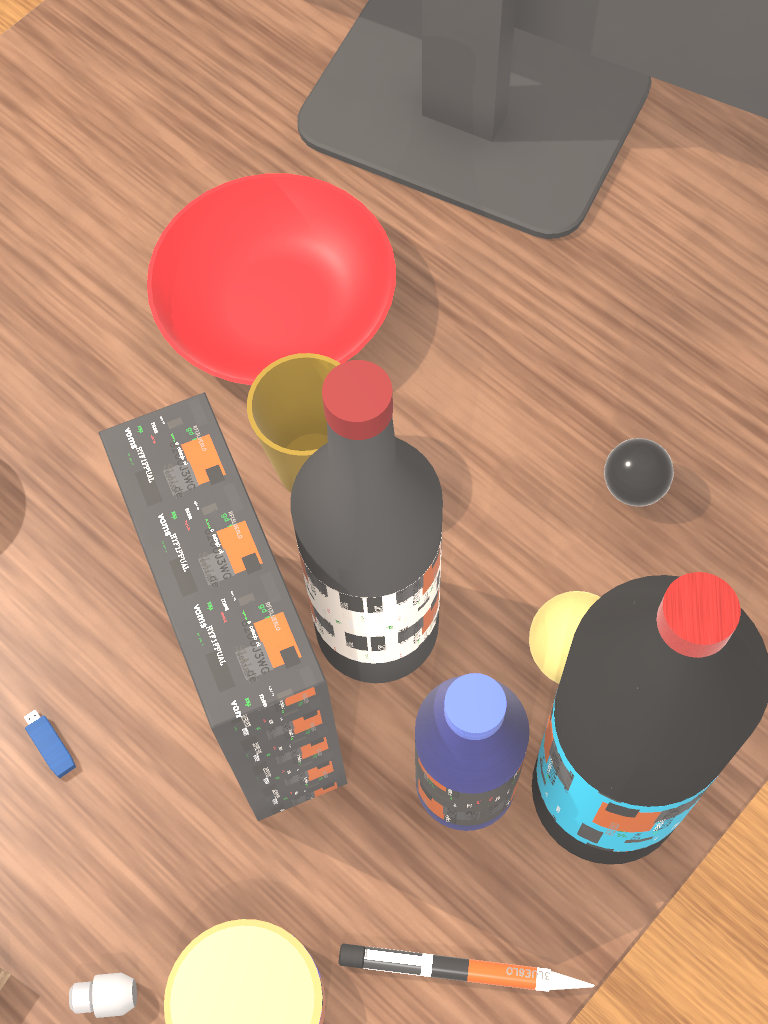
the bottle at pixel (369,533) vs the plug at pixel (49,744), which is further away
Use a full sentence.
Between the bottle at pixel (369,533) and the plug at pixel (49,744), the more distant from the lens is the plug.
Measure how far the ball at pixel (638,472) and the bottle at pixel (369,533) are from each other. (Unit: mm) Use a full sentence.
The vector from the ball at pixel (638,472) to the bottle at pixel (369,533) has a length of 256mm.
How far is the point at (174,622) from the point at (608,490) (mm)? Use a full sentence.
A string stretched from the point at (174,622) to the point at (608,490) would measure 352mm.
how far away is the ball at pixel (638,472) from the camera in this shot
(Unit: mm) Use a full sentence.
In this image, the depth of the ball at pixel (638,472) is roughly 883mm.
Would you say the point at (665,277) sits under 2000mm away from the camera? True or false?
true
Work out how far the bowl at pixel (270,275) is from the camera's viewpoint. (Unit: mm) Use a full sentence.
The range from the camera to the bowl at pixel (270,275) is 989mm.
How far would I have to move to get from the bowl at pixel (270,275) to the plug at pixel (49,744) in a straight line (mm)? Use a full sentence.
The bowl at pixel (270,275) and the plug at pixel (49,744) are 348mm apart.
